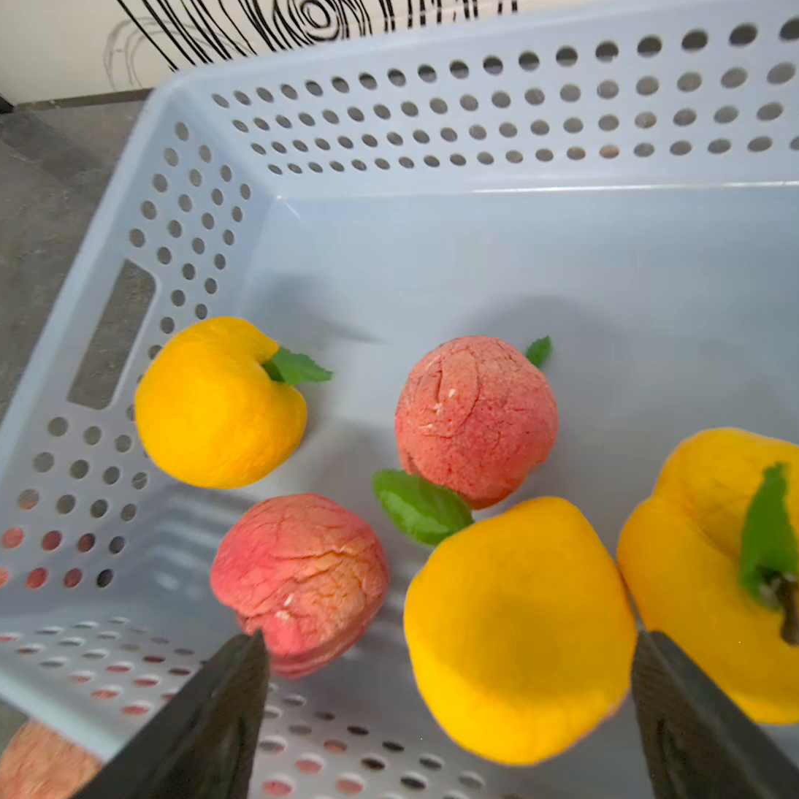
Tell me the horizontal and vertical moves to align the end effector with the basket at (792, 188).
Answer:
right by 5.7 inches / up by 2.4 inches
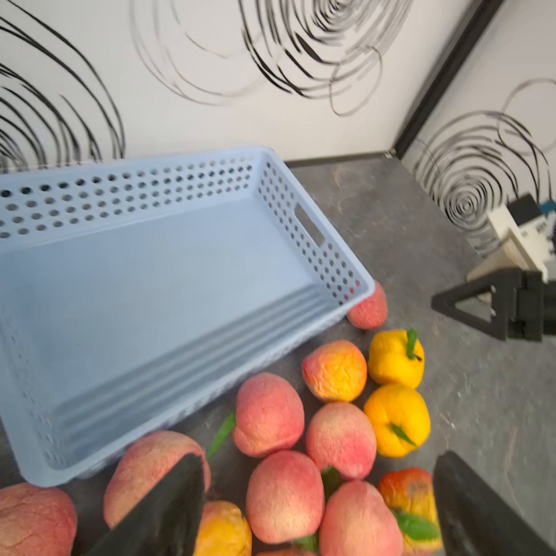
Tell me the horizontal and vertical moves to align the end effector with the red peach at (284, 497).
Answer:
left by 1.0 inches / down by 6.4 inches
